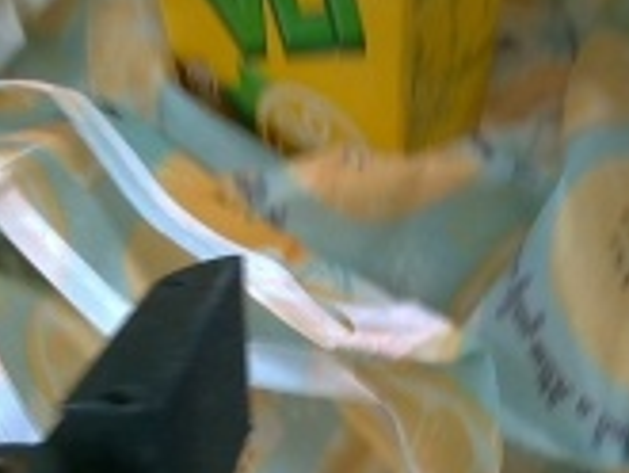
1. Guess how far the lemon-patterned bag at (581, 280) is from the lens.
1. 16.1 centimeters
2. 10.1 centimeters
1
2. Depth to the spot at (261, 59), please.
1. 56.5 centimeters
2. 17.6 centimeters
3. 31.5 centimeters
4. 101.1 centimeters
2
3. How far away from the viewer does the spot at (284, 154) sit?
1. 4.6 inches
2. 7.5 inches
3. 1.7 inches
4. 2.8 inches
2
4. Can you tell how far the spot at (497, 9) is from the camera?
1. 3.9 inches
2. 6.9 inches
2
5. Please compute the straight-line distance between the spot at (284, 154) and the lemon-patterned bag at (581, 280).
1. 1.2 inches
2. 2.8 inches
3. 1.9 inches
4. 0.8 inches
2
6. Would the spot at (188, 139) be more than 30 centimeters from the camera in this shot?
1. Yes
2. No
2
